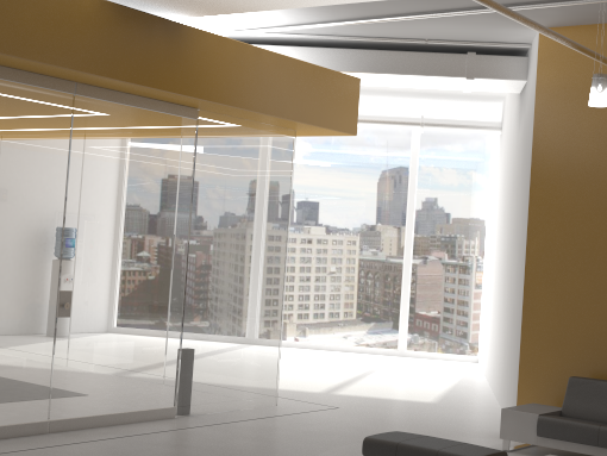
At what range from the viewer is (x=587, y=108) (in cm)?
1135

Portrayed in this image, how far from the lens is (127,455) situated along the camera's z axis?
9.07m

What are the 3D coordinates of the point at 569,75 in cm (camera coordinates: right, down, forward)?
(289, -166, 1149)

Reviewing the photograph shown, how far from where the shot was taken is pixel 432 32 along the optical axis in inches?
486

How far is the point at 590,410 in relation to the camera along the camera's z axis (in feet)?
34.9

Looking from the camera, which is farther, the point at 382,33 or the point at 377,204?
the point at 377,204

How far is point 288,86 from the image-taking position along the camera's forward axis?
11.7 metres

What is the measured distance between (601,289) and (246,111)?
13.7 feet

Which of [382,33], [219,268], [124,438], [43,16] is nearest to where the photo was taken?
[43,16]

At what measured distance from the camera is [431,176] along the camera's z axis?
1986 centimetres

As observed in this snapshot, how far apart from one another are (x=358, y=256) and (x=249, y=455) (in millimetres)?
10719

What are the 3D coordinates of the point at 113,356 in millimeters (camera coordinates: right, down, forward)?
(-1875, 1269, 10429)

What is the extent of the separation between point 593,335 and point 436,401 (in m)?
3.24

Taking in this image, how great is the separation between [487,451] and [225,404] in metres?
4.31

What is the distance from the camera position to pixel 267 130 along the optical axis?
12.2m

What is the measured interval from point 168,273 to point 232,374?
5.23 ft

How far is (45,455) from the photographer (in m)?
8.83

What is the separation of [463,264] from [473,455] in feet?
39.1

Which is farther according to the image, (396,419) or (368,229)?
(368,229)

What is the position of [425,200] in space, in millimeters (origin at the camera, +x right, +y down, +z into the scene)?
(2292, -516, 19862)

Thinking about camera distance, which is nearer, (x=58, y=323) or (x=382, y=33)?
(x=58, y=323)

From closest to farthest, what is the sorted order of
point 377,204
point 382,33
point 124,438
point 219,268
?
point 124,438 < point 219,268 < point 382,33 < point 377,204

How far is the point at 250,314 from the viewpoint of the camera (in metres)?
12.1
